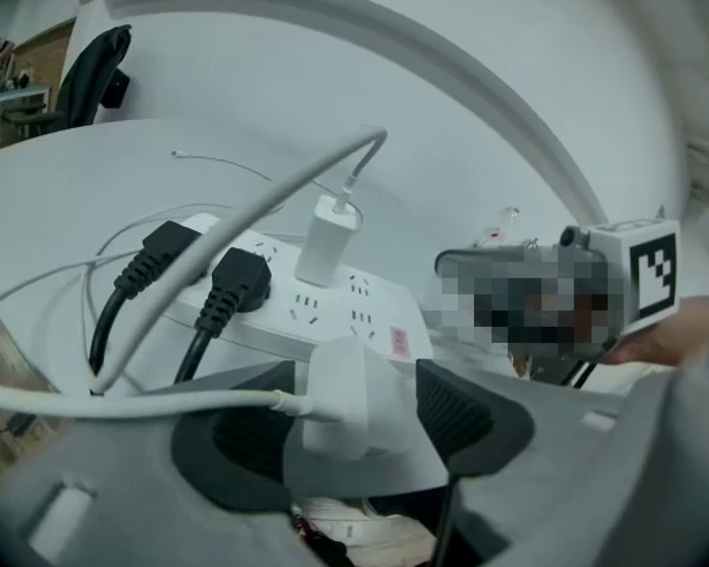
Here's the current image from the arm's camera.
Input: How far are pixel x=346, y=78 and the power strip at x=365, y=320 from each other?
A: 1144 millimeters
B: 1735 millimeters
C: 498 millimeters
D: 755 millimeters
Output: A
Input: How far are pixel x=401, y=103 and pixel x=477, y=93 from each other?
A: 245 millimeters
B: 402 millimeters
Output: B
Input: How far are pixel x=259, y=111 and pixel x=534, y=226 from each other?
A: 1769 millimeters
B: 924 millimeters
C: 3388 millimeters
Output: A
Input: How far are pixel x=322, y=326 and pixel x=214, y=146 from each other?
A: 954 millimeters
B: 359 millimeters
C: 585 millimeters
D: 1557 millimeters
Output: C
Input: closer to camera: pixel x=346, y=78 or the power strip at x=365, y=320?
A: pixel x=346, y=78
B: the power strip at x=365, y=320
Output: B
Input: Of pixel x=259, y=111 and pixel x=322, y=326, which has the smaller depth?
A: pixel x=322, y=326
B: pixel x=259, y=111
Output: A
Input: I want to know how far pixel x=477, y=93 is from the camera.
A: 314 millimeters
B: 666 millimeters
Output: B
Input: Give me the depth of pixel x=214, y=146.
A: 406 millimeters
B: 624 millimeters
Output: A
